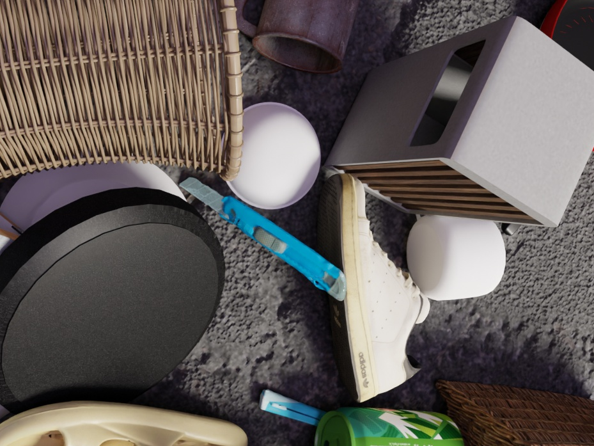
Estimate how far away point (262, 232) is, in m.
0.56
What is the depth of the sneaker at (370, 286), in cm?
60.7
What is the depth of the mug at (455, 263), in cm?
63.5
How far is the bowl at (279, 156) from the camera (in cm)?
58.9
